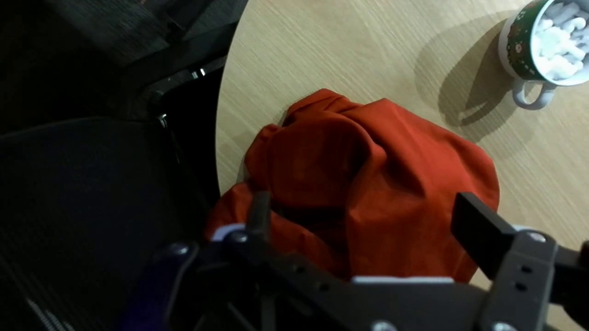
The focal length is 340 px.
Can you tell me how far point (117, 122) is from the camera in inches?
20.49

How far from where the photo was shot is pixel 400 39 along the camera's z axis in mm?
508

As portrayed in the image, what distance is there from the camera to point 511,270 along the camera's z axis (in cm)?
9.1

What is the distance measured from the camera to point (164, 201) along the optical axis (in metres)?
0.567

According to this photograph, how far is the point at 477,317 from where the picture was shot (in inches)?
2.95

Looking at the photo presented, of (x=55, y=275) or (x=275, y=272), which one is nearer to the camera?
(x=275, y=272)

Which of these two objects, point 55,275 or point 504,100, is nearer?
point 55,275

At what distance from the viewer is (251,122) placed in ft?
1.720

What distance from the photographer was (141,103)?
65.4cm

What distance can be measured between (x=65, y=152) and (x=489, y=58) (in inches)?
24.02

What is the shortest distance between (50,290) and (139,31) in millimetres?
1043

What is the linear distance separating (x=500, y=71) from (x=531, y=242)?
51.5cm

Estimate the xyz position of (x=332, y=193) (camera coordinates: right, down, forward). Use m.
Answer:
(0.048, 0.037, 0.460)

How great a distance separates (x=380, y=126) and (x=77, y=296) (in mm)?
406

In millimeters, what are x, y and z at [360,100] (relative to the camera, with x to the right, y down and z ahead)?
(99, -104, 528)

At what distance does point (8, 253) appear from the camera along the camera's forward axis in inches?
13.07

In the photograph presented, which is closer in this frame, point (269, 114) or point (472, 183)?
point (472, 183)

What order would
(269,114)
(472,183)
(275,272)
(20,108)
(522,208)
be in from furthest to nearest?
(20,108) > (522,208) > (269,114) > (472,183) > (275,272)

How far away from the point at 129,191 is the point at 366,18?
1.417 feet

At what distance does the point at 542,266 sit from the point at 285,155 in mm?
387

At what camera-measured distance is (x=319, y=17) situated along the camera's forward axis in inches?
19.38

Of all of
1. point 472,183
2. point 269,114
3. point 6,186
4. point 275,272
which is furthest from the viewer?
point 269,114

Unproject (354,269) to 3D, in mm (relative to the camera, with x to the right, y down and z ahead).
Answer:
(71, 127, 419)
